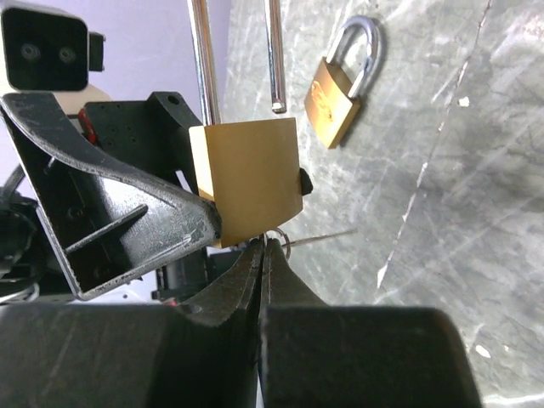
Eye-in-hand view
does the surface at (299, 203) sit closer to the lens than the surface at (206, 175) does no
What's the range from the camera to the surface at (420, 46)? about 21.4 cm
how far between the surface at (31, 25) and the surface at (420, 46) about 22.4 cm
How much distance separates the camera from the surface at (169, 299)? about 45.4 cm
